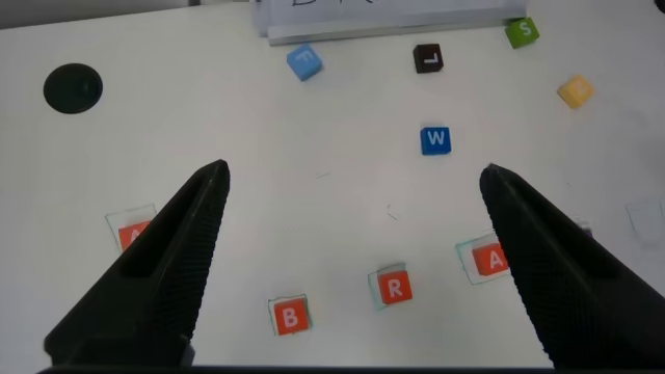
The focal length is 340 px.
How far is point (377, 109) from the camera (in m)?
0.40
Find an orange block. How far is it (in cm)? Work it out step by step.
Location: (490, 260)
Edge pixels: (486, 246), (495, 273)
Size in pixels = sqrt((495 - 486)^2 + (273 - 246)^2) = 28 px
Real size: about 3.1 cm
Depth = focal length * real size / size in pixels = 340 * 3.1 / 28 = 37.6 cm
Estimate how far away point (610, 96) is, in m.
0.44
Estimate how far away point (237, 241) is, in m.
0.35
